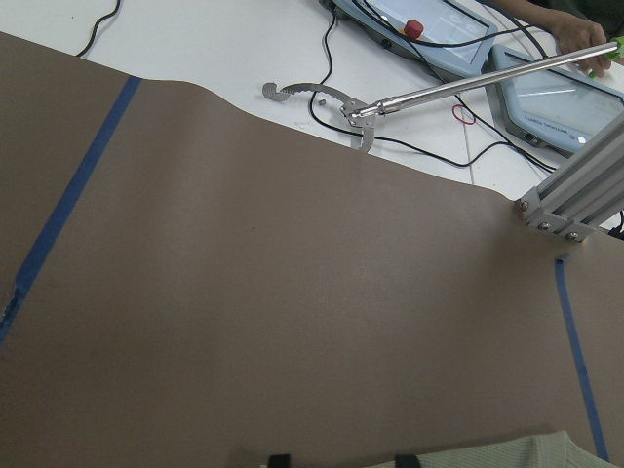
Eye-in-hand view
**Please compare point [392, 191] and point [118, 347] and say which is nearer to the camera.**
point [118, 347]

**I wonder if point [7, 370] is further away from the camera than point [8, 61]. Return a boolean.**
false

**Camera distance of point [568, 272]?**
Point [568, 272] sits about 41.5 centimetres away.

